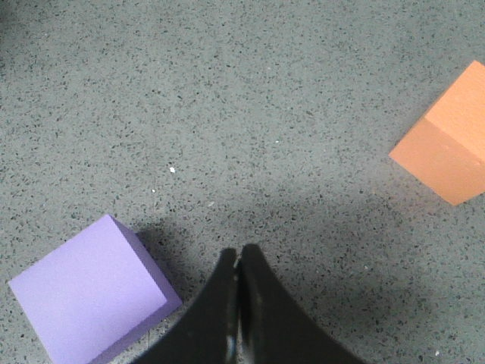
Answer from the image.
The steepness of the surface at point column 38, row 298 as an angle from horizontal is 1°.
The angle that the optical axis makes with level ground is 72°.
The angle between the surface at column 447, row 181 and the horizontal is 89°.
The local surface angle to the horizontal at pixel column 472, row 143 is 7°.
